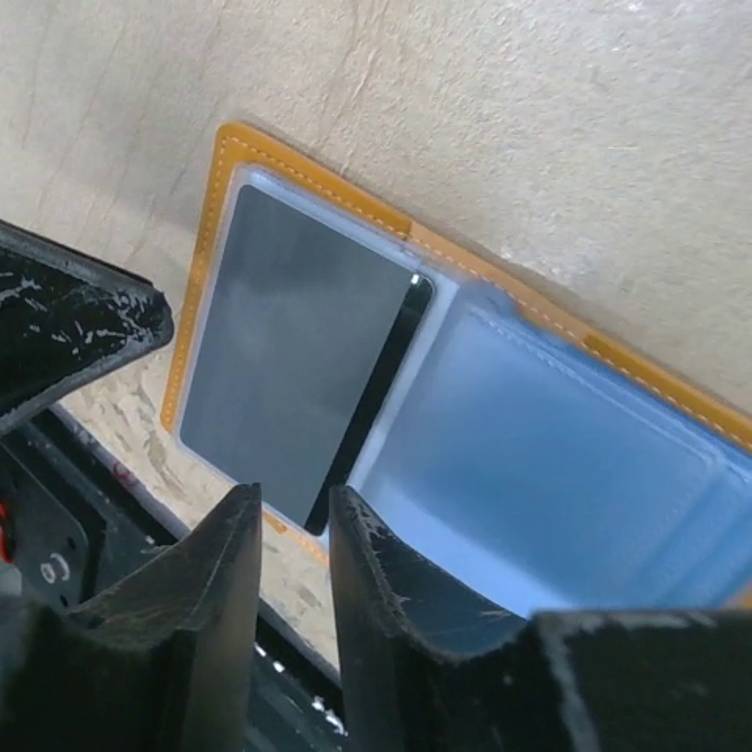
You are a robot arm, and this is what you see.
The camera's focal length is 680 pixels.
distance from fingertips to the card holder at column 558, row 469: 56 mm.
